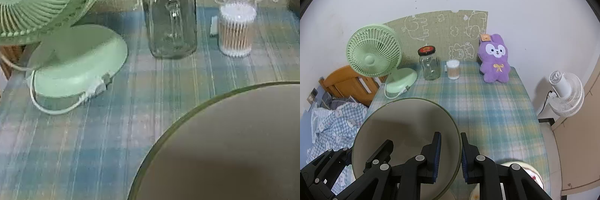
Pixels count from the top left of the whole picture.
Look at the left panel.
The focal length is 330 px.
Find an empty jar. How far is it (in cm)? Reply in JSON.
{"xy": [168, 10], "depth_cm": 42.3}
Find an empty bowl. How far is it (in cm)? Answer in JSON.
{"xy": [292, 194], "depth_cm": 14.3}
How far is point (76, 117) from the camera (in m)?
0.434
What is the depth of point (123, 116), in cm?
43.2
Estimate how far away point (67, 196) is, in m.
0.360
